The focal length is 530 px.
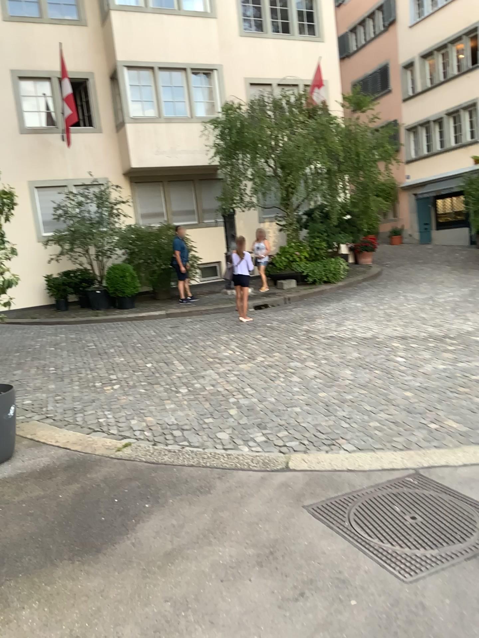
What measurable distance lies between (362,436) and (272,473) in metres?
0.93

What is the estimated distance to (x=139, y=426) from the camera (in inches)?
181

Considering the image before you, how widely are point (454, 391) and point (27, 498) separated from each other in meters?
3.65

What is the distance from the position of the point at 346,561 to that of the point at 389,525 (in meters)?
0.40

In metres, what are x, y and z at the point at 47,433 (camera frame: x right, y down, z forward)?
(-1.65, 1.00, 4.53)

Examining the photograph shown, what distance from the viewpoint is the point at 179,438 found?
428 cm

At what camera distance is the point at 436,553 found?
2.45 m

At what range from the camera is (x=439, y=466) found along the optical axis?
3.46m

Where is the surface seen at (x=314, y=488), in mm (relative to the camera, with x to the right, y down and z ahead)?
(451, 1047, 3242)

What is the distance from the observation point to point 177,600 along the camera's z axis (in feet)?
7.29

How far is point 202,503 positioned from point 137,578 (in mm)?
765

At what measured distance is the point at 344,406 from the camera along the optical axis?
4.76m

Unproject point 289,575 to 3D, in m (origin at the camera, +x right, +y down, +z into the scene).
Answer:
(0.22, 1.14, 2.33)

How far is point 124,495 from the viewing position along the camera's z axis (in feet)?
10.8

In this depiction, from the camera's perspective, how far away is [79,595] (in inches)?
91.0

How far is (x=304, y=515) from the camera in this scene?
2893 millimetres
